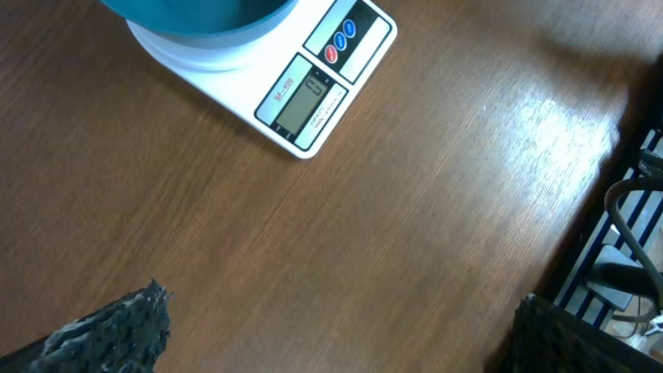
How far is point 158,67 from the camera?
33.1cm

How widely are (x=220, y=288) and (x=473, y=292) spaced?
0.234 m

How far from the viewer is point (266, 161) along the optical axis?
33.7 centimetres

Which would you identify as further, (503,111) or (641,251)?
(503,111)

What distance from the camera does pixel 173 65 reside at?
308 mm

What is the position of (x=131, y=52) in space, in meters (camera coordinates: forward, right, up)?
(0.329, -0.174, 0.117)

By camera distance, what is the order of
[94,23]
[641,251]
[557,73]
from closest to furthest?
[641,251] < [94,23] < [557,73]

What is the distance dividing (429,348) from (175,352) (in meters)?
0.226

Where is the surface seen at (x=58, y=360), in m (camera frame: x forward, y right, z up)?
(0.063, -0.045, -0.029)

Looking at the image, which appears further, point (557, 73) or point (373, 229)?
point (557, 73)

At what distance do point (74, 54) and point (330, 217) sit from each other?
0.261 m

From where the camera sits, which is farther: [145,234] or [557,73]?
[557,73]

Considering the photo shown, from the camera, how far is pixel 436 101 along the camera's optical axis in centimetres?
35.4

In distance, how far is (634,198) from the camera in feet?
1.159

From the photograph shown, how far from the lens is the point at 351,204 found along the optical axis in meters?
0.343

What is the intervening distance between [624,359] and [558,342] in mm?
17

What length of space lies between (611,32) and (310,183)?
0.355m

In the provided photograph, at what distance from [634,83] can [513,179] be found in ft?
0.575

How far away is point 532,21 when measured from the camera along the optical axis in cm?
36.6

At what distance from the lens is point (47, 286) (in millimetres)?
317

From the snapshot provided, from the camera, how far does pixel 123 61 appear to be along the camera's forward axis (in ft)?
1.076

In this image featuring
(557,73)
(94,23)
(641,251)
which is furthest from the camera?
(557,73)

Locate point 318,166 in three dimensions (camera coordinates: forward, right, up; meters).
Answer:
(0.341, -0.012, 0.018)
